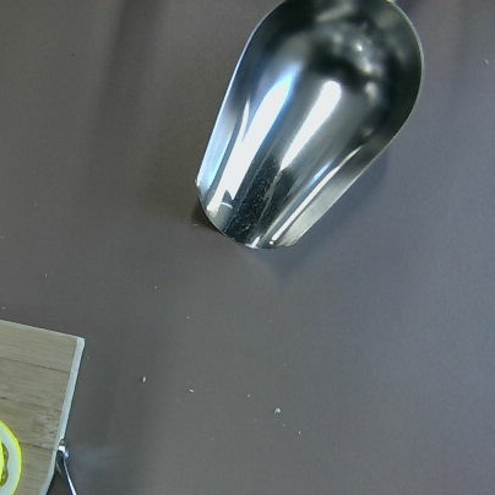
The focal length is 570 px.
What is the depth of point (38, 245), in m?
0.35
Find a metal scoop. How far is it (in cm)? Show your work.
Position in the image: (324, 91)
Opposite edges: (230, 82), (380, 151)
Apparent size = sqrt((380 - 230)^2 + (151 - 82)^2) = 165 px
True size: about 9.4 cm
Distance from the camera = focal length * true size / apparent size = 570 * 9.4 / 165 = 32.5 cm
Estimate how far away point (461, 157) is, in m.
0.34
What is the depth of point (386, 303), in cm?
33.6
